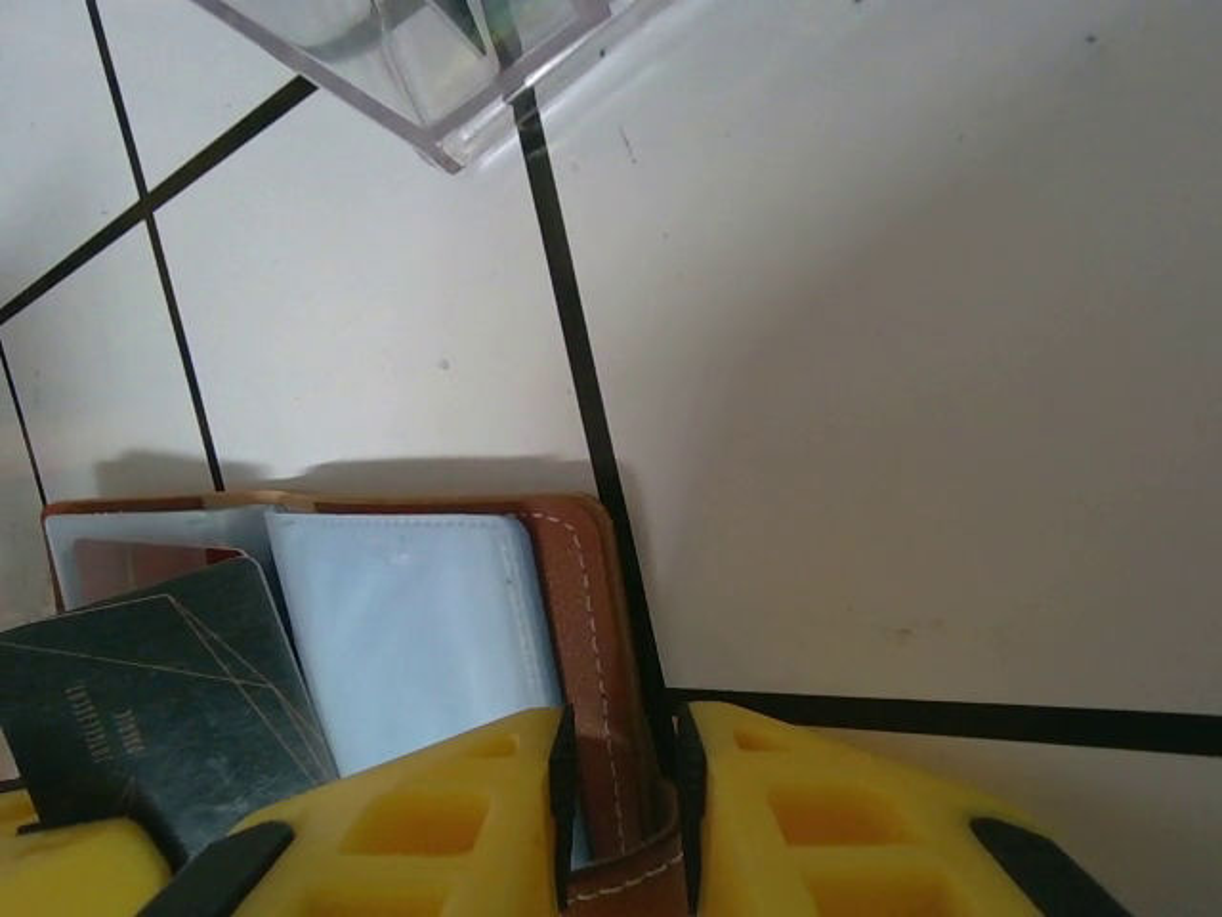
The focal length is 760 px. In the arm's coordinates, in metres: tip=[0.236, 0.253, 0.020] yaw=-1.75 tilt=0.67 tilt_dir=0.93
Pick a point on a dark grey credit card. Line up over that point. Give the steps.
Dark grey credit card: at (163, 698)
Spot straight below the gripper: (644, 731)
Gap right in the picture ≈ -0.090 m
Gap up in the picture ≈ -0.013 m, ignoring height (the point only appears above the landing spot because of the viewpoint)
Picture right, in the arm's axes = (cos(yaw), sin(yaw)) = (cos(-1.75), sin(-1.75)) = (-0.178, -0.984)
Picture up, in the arm's axes = (-sin(yaw), cos(yaw)) = (0.984, -0.178)
Move = gap right × picture right + gap up × picture up = -0.090 × (-0.178, -0.984) + (-0.013) × (0.984, -0.178) = (0.003, 0.091) m
Goal = tip + move = (0.236, 0.253) + (0.003, 0.091) = (0.239, 0.344) m
Length of the move = √(0.003² + 0.091²) = 0.091 m
Lined up already (within 0.02 m)? 0.091 ≥ 0.02, so no
